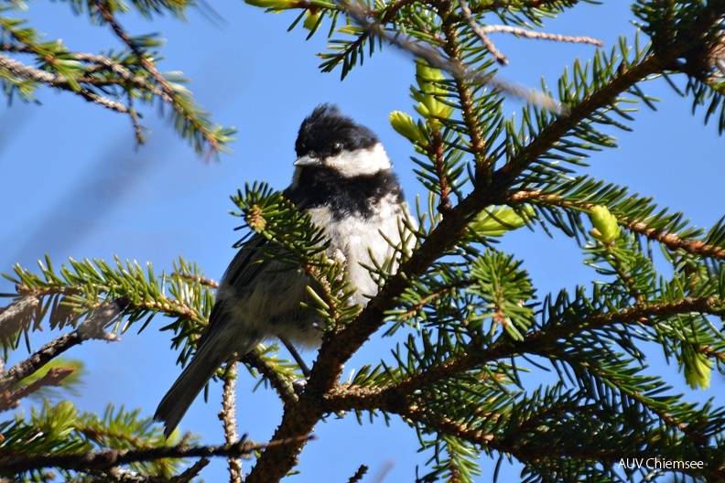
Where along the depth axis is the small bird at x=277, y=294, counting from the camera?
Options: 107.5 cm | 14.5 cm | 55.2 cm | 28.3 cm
28.3 cm
